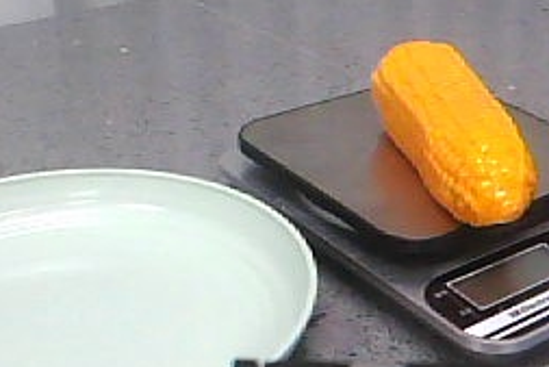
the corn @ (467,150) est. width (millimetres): 44
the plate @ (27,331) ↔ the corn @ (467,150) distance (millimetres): 186
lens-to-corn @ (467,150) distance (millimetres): 423
